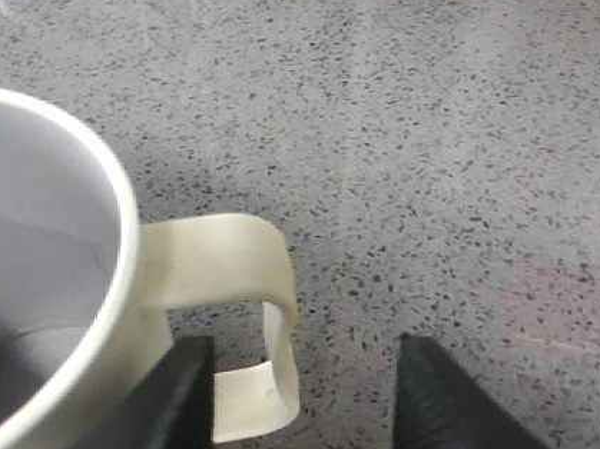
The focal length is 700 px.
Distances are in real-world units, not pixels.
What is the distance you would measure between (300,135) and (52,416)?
171 millimetres

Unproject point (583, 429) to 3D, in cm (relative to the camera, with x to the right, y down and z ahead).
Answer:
(7.7, 5.6, 19.4)

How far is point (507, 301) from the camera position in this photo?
0.218m

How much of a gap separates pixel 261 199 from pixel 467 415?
162 millimetres

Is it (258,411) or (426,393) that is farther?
(258,411)

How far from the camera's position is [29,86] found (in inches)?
10.76

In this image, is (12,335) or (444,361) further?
(12,335)

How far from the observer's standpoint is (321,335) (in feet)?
0.694

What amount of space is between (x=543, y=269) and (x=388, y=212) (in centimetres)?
5.3

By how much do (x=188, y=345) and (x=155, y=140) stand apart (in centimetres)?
16.2

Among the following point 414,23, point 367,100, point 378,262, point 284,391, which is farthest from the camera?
point 414,23

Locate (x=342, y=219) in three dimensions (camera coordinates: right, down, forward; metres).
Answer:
(0.014, -0.002, 0.237)

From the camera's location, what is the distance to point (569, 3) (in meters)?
0.301

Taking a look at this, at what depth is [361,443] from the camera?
7.58 inches

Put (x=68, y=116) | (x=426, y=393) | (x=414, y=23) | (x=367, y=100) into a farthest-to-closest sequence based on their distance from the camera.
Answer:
(x=414, y=23)
(x=367, y=100)
(x=68, y=116)
(x=426, y=393)

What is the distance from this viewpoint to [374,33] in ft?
0.958

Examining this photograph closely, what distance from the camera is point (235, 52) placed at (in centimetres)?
28.4

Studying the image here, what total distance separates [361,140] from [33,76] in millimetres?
130

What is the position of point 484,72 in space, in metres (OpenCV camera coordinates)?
(0.073, -0.060, 0.277)

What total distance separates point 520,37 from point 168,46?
144 millimetres

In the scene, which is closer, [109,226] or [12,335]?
[109,226]

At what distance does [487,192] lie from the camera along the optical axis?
242 millimetres

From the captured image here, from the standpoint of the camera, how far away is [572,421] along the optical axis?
0.195 meters
